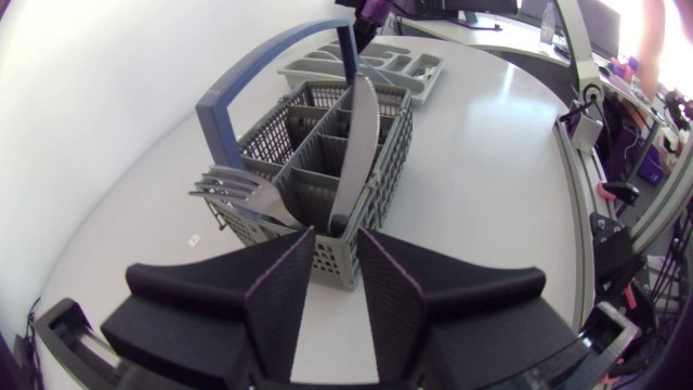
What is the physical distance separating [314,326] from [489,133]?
418 millimetres

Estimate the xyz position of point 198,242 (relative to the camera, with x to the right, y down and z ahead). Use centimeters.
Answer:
(-19.4, 9.2, 29.9)

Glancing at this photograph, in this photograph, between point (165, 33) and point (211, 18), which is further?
point (211, 18)

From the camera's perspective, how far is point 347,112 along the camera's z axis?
27.1 centimetres

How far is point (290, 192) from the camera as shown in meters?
0.219

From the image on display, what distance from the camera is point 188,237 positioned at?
30.5cm

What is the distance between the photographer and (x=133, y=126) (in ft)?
1.494

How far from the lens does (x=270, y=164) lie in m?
0.224

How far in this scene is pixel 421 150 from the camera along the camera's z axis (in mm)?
373

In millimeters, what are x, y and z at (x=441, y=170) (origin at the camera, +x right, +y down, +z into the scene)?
(154, -9, 338)

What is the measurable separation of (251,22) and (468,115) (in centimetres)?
72.2

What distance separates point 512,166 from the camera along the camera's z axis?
323 mm

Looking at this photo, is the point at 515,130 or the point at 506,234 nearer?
the point at 506,234

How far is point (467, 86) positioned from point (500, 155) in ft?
0.861

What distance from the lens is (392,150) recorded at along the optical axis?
0.216 m

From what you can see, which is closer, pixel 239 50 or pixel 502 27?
pixel 239 50

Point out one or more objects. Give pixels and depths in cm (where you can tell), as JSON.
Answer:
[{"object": "metal fork", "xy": [234, 195], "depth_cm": 14.3}, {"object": "knife", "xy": [357, 141]}]

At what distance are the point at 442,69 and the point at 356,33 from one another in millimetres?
340
